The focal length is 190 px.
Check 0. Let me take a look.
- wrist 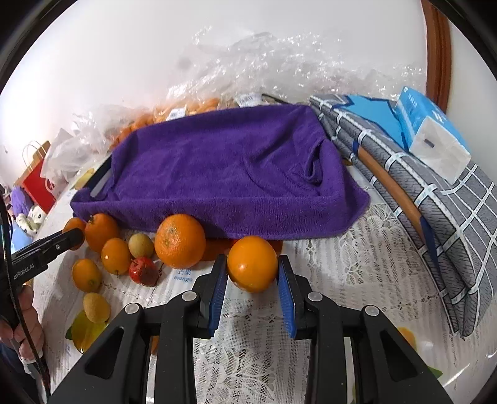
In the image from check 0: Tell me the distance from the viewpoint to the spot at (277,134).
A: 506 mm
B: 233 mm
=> B
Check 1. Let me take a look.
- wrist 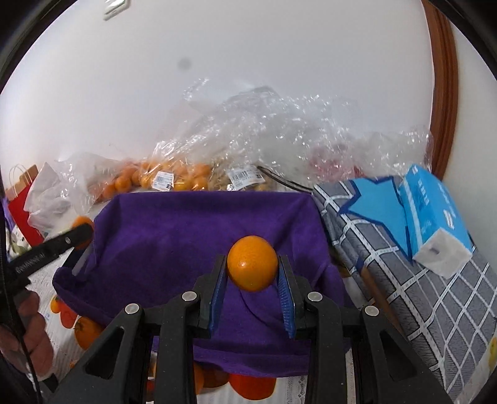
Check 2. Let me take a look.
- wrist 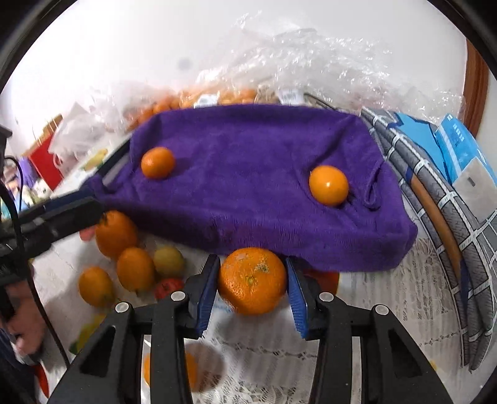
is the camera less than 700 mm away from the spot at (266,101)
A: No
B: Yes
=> B
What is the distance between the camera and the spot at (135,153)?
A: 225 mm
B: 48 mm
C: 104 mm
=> A
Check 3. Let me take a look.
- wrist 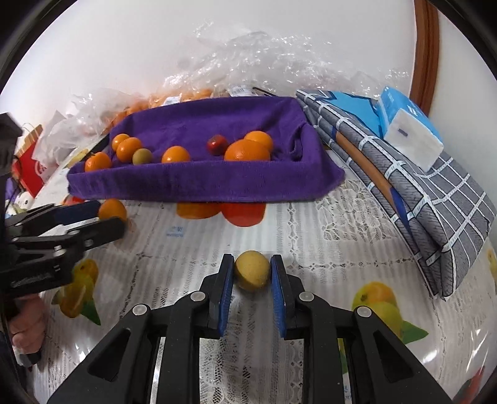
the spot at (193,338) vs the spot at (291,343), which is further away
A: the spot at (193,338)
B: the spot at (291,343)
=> B
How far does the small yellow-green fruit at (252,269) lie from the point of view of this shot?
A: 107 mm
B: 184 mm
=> A
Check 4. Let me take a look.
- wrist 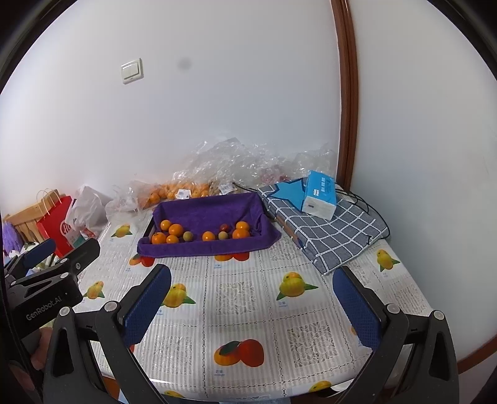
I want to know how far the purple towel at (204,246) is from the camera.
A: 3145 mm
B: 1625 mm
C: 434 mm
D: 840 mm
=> C
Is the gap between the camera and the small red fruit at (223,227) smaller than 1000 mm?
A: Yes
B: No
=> A
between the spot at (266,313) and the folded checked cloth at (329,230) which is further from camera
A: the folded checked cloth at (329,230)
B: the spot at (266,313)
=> A
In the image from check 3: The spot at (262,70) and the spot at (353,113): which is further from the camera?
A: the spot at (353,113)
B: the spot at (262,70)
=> B
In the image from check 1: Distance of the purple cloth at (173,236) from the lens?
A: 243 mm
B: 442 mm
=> A
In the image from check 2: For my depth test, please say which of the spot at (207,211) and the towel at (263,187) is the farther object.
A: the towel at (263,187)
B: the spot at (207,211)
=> A
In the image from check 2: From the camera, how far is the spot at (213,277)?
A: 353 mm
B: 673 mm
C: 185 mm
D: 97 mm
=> D
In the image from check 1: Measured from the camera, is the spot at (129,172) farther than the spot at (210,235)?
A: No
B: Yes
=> B
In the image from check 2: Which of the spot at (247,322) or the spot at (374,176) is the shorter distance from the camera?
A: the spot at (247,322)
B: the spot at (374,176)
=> A
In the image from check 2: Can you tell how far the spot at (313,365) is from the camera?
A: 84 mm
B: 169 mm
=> A
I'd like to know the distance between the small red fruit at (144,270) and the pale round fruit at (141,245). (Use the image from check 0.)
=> 25 mm
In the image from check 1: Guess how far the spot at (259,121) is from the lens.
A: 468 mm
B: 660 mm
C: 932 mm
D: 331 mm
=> D
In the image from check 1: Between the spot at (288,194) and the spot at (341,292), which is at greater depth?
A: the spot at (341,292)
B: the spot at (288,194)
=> B
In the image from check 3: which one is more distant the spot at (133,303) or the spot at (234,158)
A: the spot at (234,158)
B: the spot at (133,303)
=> A
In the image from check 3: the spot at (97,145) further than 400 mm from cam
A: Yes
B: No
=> B
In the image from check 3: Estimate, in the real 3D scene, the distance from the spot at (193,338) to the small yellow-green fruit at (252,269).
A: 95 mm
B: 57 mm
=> B
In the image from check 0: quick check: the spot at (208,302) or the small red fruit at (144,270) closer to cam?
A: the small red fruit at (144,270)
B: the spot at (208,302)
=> B
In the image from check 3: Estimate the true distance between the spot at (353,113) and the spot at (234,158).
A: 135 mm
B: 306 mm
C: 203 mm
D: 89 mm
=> C
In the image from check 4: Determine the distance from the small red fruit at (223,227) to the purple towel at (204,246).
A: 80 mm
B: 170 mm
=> A
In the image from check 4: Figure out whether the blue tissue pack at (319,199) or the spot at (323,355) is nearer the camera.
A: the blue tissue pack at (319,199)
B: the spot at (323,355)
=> B
